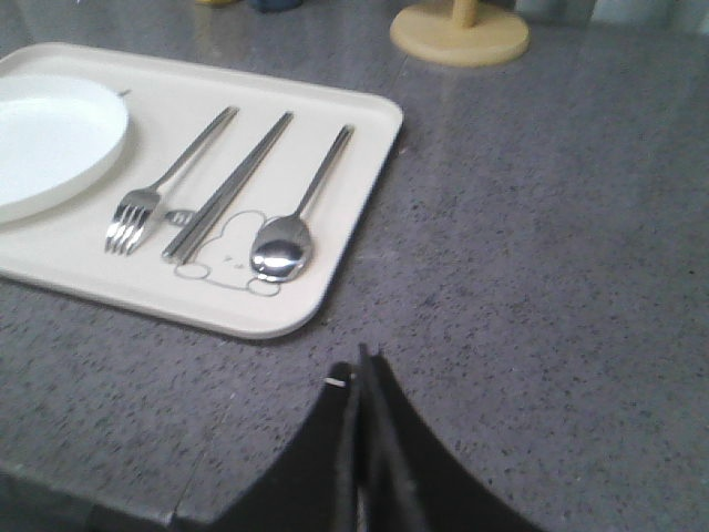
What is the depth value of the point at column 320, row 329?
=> Approximately 304 millimeters.
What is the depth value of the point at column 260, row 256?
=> Approximately 335 millimeters.
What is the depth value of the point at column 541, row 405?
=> Approximately 271 millimeters.
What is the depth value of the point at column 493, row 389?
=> Approximately 277 millimeters.
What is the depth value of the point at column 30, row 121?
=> Approximately 448 millimeters.
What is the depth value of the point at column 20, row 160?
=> Approximately 408 millimeters.
